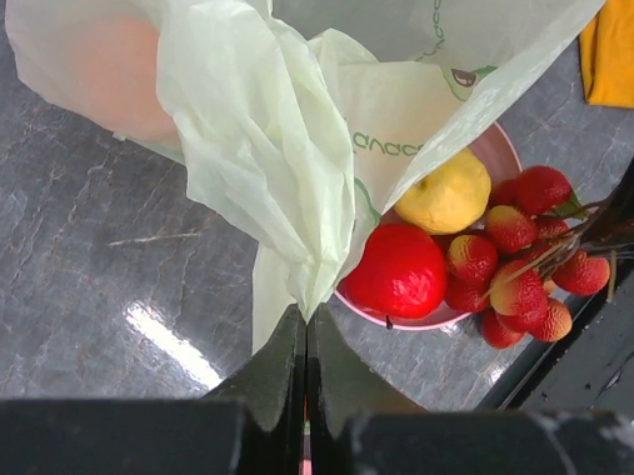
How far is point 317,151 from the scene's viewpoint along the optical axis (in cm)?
13.9

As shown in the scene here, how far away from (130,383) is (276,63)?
1.020 ft

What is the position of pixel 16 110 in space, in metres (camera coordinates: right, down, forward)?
(-0.213, -0.090, 0.346)

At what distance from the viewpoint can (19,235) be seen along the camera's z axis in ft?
1.14

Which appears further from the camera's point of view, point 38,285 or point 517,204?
point 517,204

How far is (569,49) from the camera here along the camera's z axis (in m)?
0.47

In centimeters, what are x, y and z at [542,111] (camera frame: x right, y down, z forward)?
(21.0, -11.7, 45.9)

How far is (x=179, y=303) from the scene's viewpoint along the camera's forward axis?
37.9cm

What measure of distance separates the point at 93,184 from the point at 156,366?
0.15 m

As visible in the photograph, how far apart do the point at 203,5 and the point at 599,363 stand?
50.4 cm

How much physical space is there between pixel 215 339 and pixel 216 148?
271mm

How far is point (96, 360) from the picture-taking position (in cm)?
36.4

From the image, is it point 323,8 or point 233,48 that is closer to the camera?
point 233,48

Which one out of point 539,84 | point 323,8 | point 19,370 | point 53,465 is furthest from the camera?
point 539,84

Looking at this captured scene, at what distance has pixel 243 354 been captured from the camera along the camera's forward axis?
15.48 inches

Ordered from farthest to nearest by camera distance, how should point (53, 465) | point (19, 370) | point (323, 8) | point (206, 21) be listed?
1. point (323, 8)
2. point (19, 370)
3. point (206, 21)
4. point (53, 465)

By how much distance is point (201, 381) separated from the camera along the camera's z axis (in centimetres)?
38.5

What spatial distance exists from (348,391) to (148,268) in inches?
12.64

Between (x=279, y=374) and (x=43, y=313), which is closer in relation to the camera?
(x=279, y=374)

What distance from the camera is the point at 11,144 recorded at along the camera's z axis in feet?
1.13

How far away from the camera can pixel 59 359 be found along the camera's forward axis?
35.8 cm

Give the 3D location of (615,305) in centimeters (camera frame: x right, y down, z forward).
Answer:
(30.0, 6.8, 48.8)

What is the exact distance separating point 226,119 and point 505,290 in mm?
269
